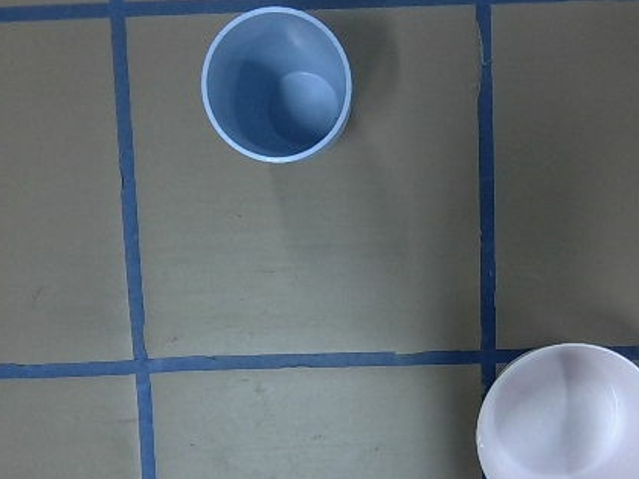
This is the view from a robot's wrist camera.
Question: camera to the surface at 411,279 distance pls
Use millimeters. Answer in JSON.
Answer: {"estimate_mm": 475}

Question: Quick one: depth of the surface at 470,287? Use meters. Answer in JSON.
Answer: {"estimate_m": 0.471}

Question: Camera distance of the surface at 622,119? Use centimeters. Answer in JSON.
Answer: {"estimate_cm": 45.3}

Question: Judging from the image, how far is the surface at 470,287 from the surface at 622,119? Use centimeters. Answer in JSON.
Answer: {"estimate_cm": 14.9}

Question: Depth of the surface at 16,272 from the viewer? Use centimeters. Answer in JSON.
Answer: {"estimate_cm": 50.3}

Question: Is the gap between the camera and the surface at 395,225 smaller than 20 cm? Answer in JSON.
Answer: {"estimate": false}

